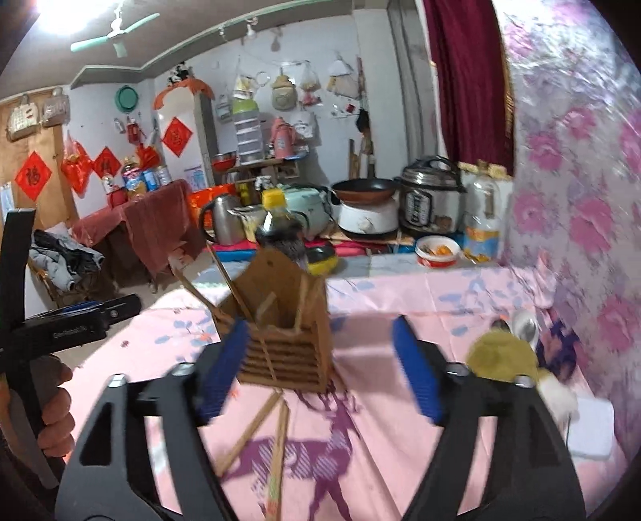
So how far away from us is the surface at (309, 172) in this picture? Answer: about 234.9 centimetres
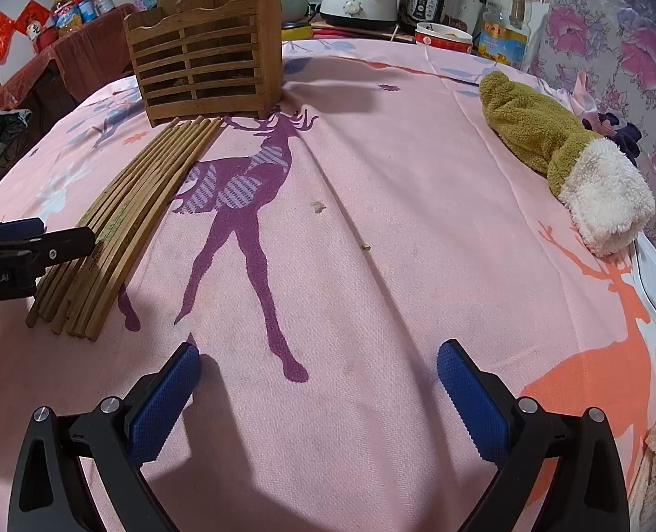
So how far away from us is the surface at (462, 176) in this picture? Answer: about 17.6 centimetres
